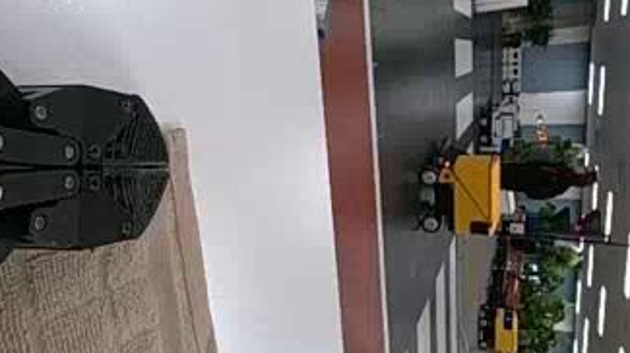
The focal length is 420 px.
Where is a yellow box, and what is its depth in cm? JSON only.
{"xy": [477, 194], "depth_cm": 402.6}
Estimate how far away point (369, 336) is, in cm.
309.0
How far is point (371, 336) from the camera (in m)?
3.121
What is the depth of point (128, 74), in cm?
20.6
